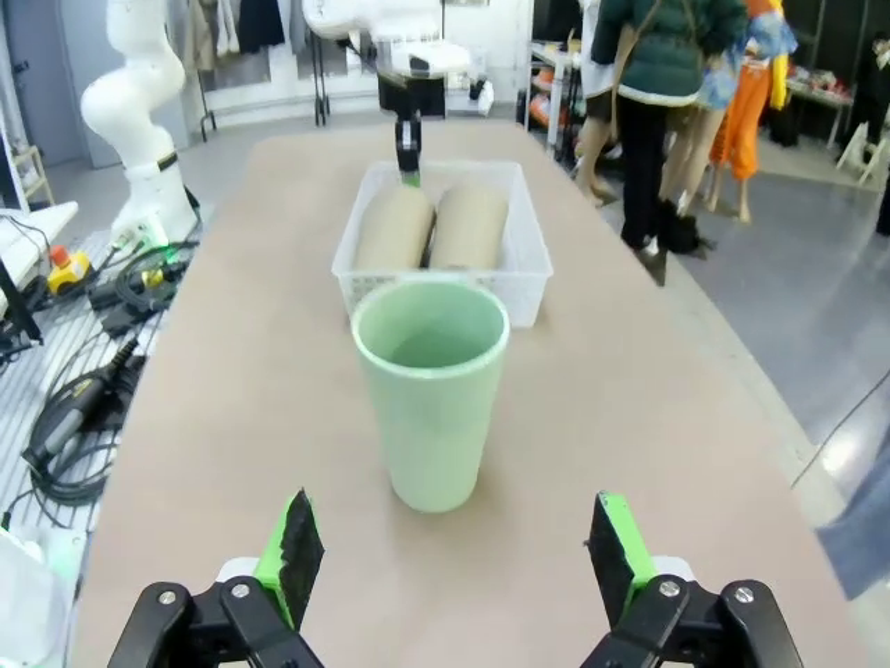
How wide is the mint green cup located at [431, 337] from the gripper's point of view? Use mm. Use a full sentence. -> The mint green cup located at [431, 337] measures 74 mm across.
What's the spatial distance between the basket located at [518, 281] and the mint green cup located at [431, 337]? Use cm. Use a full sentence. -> The mint green cup located at [431, 337] lies at a distance from the basket located at [518, 281] of about 17.2 cm.
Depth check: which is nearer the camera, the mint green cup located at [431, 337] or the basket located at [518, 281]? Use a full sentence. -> Between the mint green cup located at [431, 337] and the basket located at [518, 281], the one that comes first in depth is the mint green cup.
